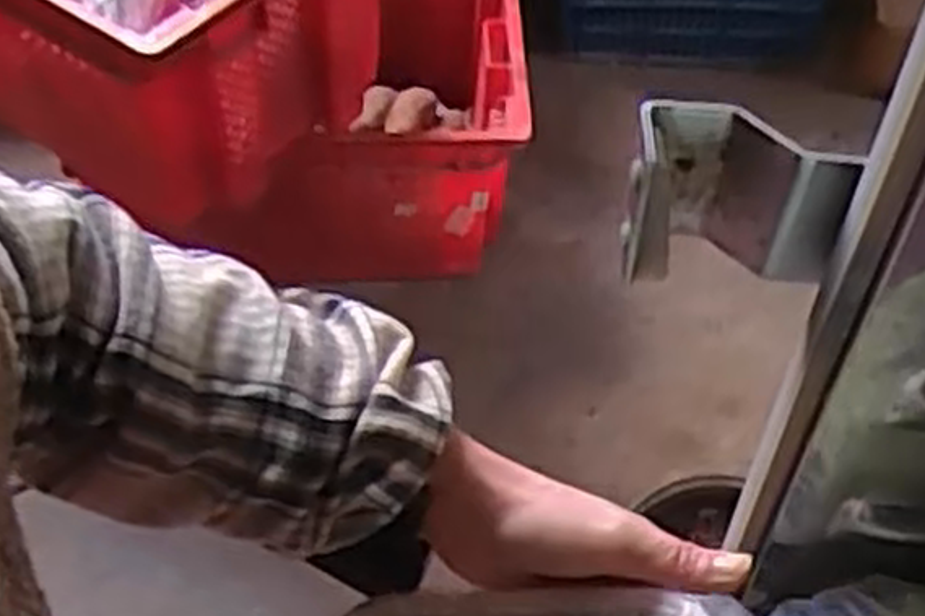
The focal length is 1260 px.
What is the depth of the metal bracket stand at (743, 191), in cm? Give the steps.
Edge pixels: (629, 179), (860, 179)
Real size ≈ 7.2 cm
Size in pixels = 860 − 629 = 231 px
Distance = focal length × real size / size in pixels = 1260 × 7.2 / 231 = 39.3 cm
